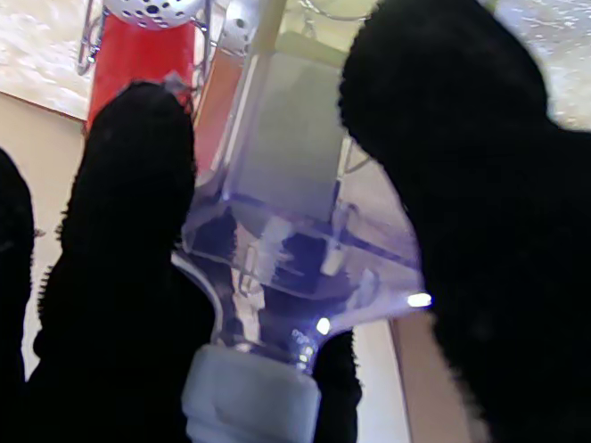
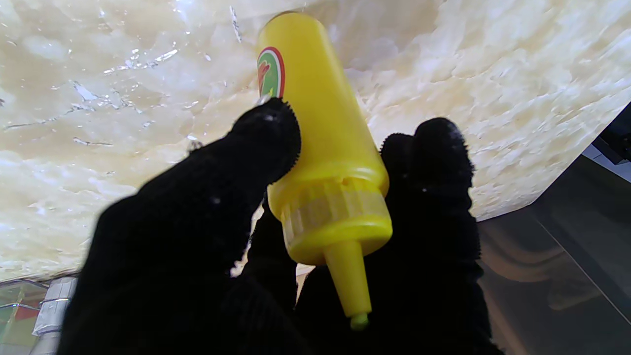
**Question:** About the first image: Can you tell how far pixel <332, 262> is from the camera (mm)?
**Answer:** Around 93mm.

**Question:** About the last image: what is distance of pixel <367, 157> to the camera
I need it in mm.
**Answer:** Around 93mm.

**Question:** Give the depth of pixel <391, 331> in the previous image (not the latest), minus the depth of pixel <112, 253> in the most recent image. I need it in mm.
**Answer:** 600mm.

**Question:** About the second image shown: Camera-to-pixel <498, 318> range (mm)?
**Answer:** Around 449mm.

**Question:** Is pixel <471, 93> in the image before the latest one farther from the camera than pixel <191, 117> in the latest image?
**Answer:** No.

